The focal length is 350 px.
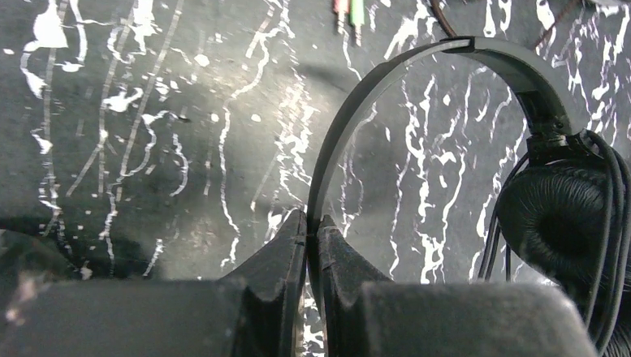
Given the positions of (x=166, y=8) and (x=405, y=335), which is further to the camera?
(x=166, y=8)

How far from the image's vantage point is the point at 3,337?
0.140 meters

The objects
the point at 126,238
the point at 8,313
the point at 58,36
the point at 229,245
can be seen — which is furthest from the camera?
the point at 229,245

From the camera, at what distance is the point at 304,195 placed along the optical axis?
0.851 ft

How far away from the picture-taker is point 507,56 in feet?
0.441

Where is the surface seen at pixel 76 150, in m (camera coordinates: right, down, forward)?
(-0.141, -0.017, 0.207)

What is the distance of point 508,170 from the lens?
1.053ft

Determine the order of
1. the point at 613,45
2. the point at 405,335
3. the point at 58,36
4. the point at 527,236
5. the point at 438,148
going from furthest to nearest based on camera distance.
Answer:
1. the point at 613,45
2. the point at 438,148
3. the point at 58,36
4. the point at 527,236
5. the point at 405,335

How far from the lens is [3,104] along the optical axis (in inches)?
7.53

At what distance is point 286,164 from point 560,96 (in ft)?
0.540

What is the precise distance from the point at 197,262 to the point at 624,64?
1.434ft

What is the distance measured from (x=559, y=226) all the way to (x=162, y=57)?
0.233 meters

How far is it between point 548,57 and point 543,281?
22.9cm

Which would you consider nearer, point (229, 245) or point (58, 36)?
point (58, 36)

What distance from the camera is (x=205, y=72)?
0.221m

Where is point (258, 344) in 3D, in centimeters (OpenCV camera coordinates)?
(-0.8, 2.2, 4.7)

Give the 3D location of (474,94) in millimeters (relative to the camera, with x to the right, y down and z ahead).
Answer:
(133, -70, 292)

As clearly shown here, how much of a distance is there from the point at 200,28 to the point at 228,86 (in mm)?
38

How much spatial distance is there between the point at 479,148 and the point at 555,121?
0.508 feet

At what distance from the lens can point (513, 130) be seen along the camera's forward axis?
0.313m

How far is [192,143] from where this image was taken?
227mm

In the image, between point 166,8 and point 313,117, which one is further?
point 313,117

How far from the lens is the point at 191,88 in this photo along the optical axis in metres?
0.221
